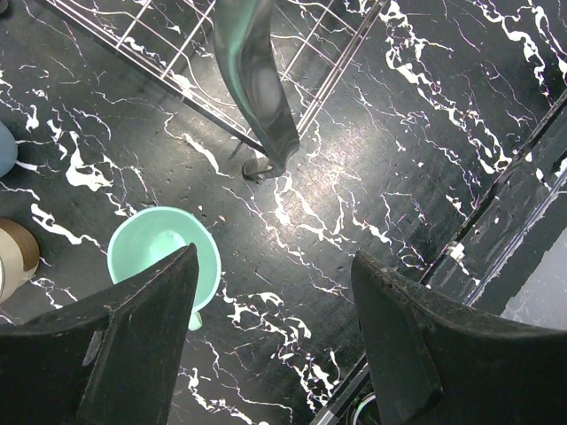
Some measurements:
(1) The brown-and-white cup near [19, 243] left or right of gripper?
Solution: left
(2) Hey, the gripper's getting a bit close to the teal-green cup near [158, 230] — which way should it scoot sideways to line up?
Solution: left
